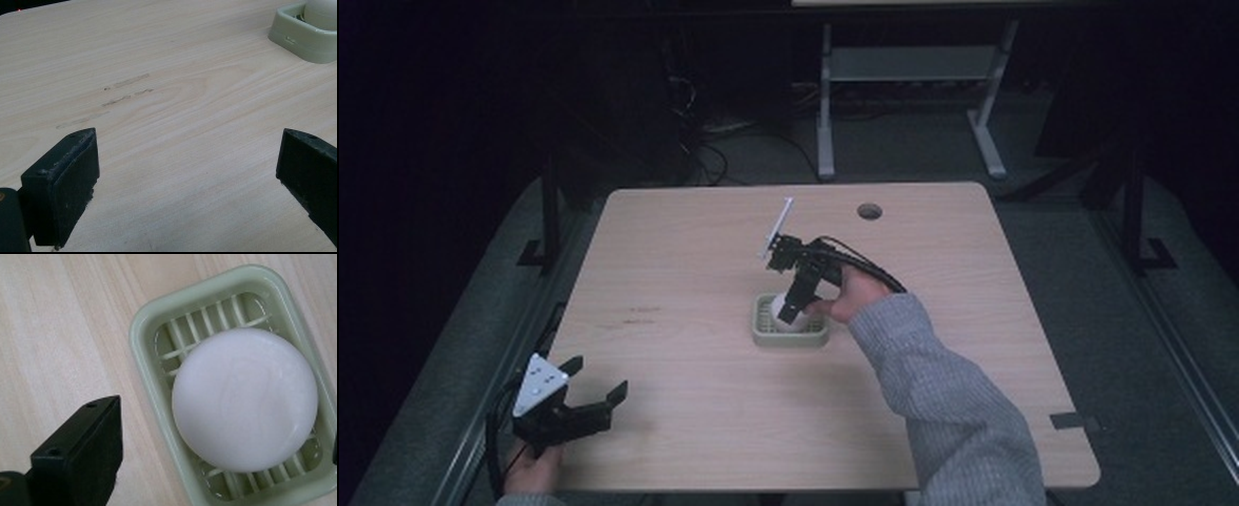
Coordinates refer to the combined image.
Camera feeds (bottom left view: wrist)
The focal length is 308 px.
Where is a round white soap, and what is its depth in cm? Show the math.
Pixel: (246, 398)
Edges: (172, 399), (318, 399)
Span in the image = 318 - 172 = 146 px
Real span ≈ 6.4 cm
Distance from the camera = focal length × real span / span in the image = 308 × 6.4 / 146 = 13.5 cm
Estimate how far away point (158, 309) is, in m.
0.153
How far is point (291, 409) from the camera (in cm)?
13.1
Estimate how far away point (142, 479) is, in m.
0.185
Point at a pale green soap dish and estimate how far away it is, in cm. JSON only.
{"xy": [150, 337], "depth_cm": 15.8}
